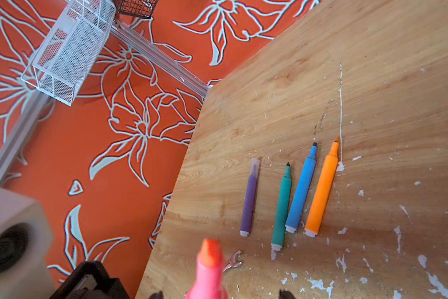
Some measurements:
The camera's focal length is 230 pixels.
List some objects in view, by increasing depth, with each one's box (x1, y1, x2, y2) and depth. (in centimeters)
- orange marker: [304, 138, 339, 237]; 28.3 cm
- blue marker: [285, 142, 317, 233]; 30.6 cm
- green marker: [271, 163, 292, 251]; 31.9 cm
- purple marker: [240, 158, 260, 237]; 37.8 cm

